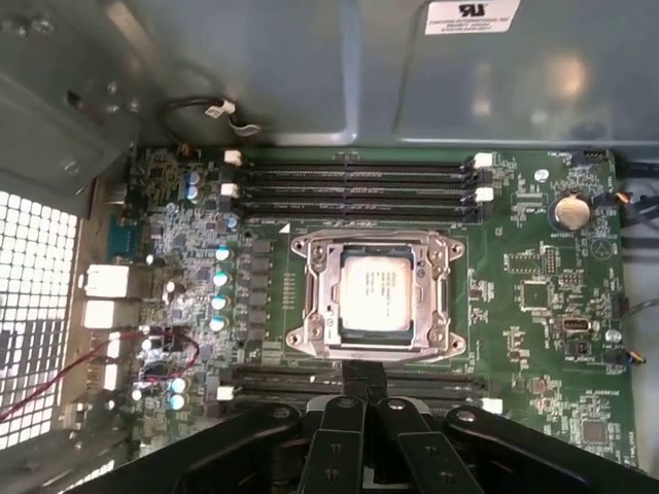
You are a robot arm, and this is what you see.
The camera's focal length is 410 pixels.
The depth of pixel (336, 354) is 236 millimetres.
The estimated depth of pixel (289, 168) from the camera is 251 millimetres.
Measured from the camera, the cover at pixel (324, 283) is 237 millimetres away.
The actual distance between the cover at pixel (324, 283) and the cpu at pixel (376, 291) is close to 30 millimetres.
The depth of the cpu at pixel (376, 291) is 233 millimetres.
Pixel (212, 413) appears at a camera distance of 219 millimetres.
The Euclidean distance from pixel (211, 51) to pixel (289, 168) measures 89 millimetres.
